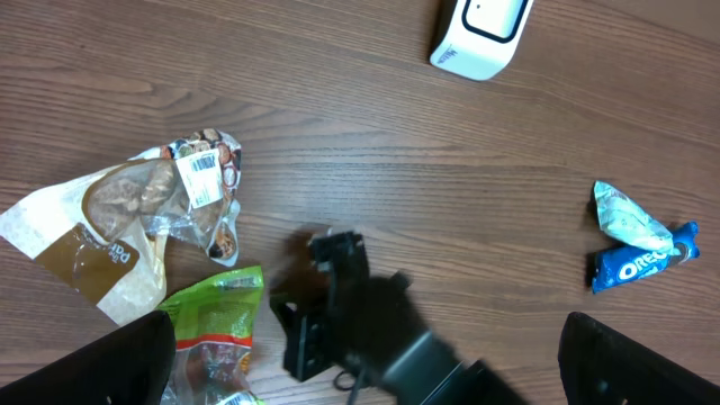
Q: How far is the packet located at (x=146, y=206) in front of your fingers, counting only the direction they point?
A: About 231 mm
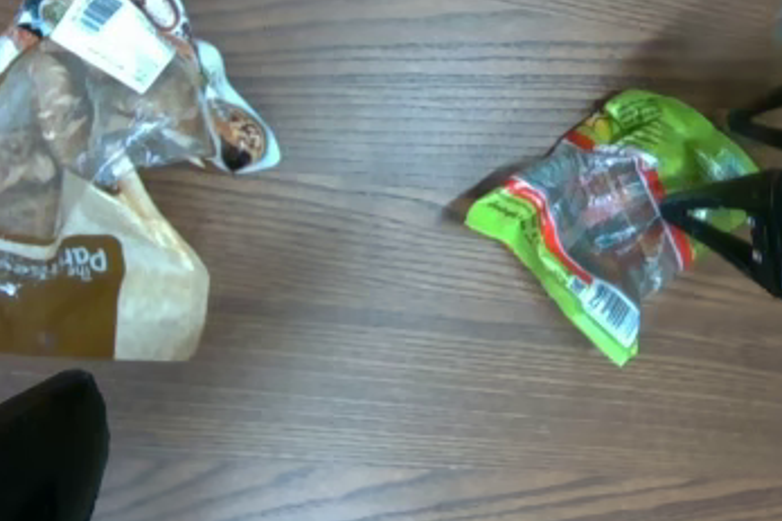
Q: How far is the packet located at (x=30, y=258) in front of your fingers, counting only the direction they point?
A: About 218 mm
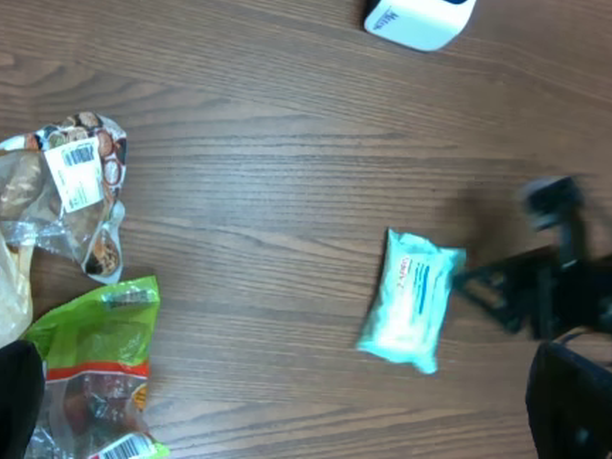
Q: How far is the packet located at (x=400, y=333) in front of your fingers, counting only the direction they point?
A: About 292 mm
